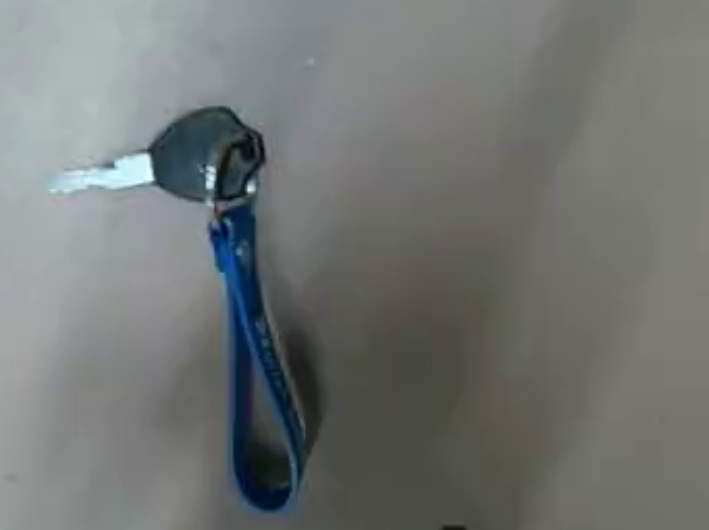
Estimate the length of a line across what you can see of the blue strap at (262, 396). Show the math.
Physical span ≈ 10.2 cm
Edge pixels: (243, 201), (274, 511)
Span in pixels = sqrt((274 - 243)^2 + (511 - 201)^2) = 312 px
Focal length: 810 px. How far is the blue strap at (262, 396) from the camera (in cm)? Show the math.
Depth = focal length * physical span / span in pixels = 810 * 10.2 / 312 = 26.5 cm
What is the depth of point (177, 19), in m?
0.237
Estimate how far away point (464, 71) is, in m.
0.245
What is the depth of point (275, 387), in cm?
25.2
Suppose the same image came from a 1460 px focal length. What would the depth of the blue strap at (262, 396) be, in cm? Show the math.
Depth = focal length * physical span / span in pixels = 1460 * 10.2 / 312 = 47.7 cm
